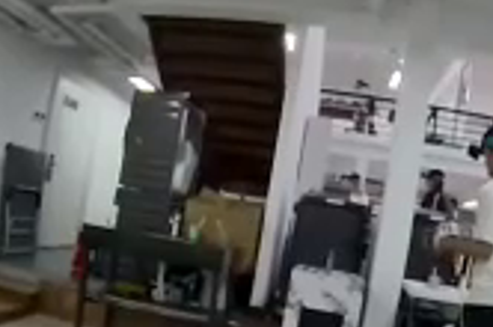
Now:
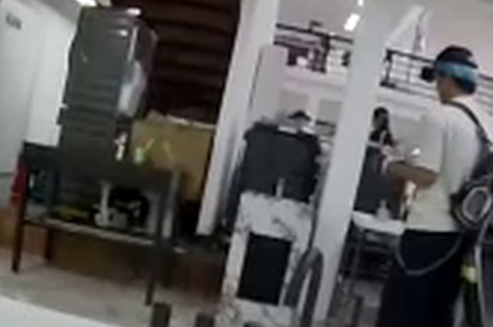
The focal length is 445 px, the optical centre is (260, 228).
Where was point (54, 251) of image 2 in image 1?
[114, 325]
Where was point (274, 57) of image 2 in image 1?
[320, 127]
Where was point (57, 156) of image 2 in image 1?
[115, 236]
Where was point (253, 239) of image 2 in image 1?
[305, 313]
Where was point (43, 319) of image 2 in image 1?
out of view
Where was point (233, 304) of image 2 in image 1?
out of view
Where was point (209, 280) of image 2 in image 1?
out of view
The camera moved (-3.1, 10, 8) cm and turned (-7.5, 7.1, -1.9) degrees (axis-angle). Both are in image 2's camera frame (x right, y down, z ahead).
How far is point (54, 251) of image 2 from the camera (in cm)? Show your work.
Same point in image 1: (114, 325)
Lens distortion: too large to triangulate
Depth ~ 298.9 cm
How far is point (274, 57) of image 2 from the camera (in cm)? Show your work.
Same point in image 1: (320, 127)
Lens distortion: too large to triangulate
Depth ~ 431.4 cm
